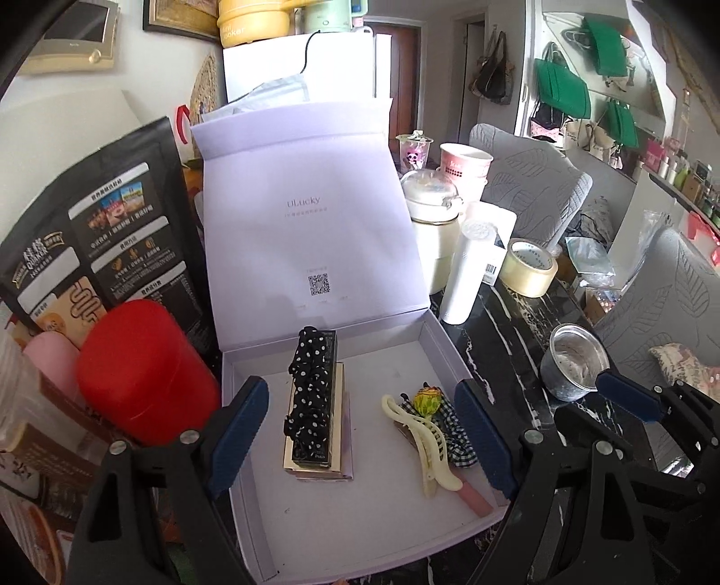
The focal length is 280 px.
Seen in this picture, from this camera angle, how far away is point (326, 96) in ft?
2.137

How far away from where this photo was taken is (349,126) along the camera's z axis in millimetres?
279

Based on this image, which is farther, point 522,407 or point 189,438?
point 522,407

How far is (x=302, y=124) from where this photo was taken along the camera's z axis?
259mm

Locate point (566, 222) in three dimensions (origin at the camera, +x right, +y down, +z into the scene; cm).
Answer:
(42.0, -16.7, 42.5)

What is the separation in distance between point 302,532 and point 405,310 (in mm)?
243

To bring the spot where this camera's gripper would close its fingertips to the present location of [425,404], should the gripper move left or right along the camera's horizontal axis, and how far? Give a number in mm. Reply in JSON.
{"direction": "right", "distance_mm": 61}

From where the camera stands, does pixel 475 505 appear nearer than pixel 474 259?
Yes

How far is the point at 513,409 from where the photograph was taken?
10.36 inches

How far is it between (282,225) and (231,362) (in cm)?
15.1

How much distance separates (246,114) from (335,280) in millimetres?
206

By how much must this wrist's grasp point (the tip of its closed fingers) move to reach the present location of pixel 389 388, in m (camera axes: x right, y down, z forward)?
(0.033, 0.054, 0.155)

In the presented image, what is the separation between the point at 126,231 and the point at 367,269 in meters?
0.241

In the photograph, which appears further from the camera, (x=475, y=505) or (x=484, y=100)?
(x=484, y=100)

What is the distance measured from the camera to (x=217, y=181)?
0.852 feet

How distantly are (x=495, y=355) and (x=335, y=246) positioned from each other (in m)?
0.235

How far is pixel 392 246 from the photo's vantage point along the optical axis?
0.286 meters

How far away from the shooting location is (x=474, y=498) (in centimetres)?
19.0

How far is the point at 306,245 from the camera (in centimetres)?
27.1

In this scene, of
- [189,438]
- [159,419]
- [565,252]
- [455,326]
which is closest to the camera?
[189,438]

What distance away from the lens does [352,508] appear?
0.198 metres

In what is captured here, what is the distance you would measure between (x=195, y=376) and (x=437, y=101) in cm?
344.2

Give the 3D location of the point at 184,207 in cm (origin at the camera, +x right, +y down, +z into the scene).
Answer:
(-16.0, -9.0, 20.6)

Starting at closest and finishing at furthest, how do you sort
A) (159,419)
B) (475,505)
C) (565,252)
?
(159,419)
(475,505)
(565,252)

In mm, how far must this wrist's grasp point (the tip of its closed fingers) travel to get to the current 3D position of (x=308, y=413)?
65

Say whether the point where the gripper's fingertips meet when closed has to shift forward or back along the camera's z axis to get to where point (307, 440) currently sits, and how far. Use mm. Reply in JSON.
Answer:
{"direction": "forward", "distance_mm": 34}

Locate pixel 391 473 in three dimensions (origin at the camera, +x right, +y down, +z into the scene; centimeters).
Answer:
(3.0, 15.6, 22.1)
